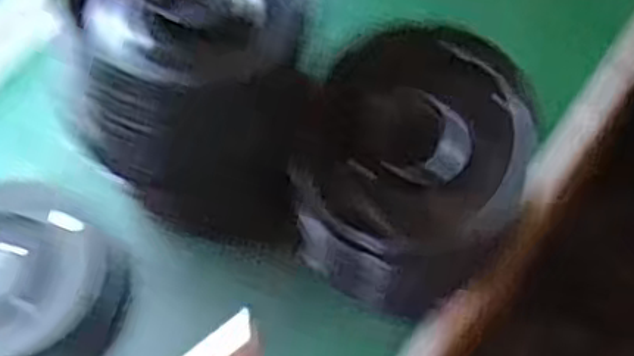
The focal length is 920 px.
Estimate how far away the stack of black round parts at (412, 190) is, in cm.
50.0
